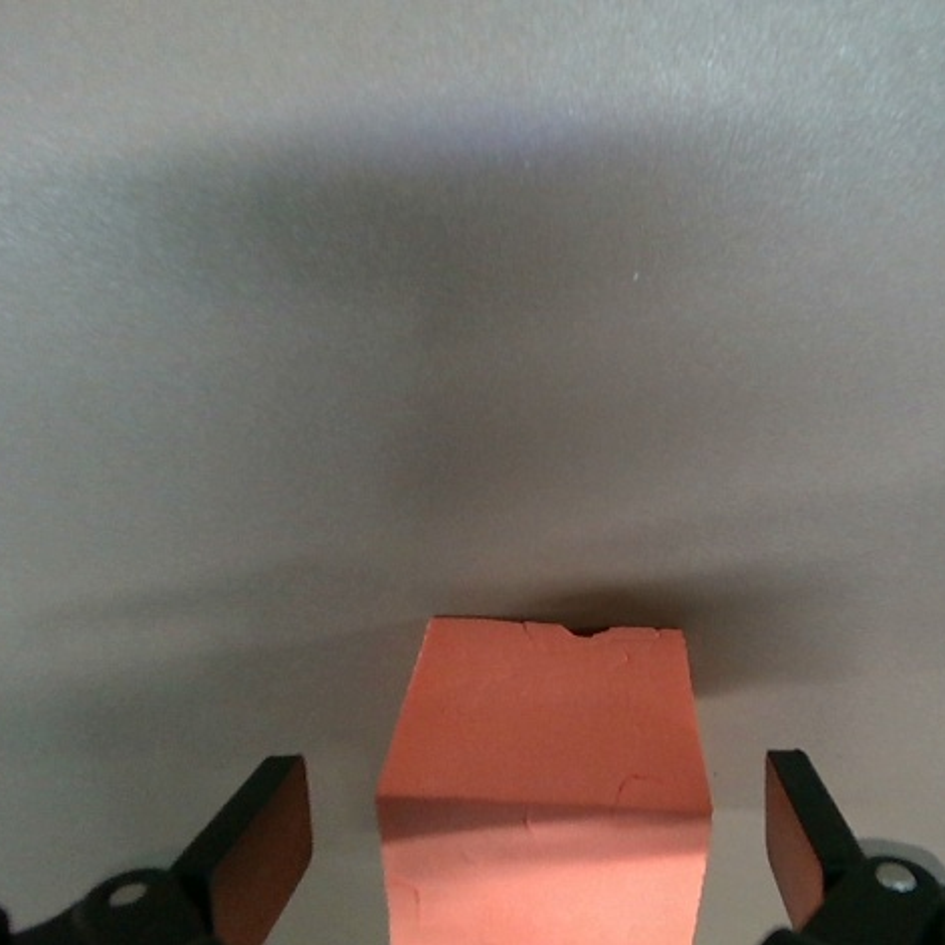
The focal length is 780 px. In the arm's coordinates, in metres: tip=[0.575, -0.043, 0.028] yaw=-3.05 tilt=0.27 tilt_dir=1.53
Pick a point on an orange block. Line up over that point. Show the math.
Orange block: at (545, 797)
Where the gripper would land: (538, 768)
Gap right in the image: about 0.004 m
Gap up in the image: about 0.015 m (as if seen from straight overhead; perspective puts the point's pixel below the landing spot)
Image right, in the arm's axes = (cos(yaw), sin(yaw)) = (cos(-3.05), sin(-3.05)) = (-0.996, -0.091)
Image up, in the arm's axes = (-sin(yaw), cos(yaw)) = (0.091, -0.996)
Move = gap right * image right + gap up * image up = 0.004 * (-0.996, -0.091) + 0.015 * (0.091, -0.996) = (-0.003, -0.015) m
Target = tip + move = (0.575, -0.043) + (-0.003, -0.015) = (0.572, -0.058) m
Distance to move = sqrt((-0.003)^2 + (-0.015)^2) = 0.015 m
Lined up to begin with (within 0.02 m)? 0.015 < 0.02, so yes
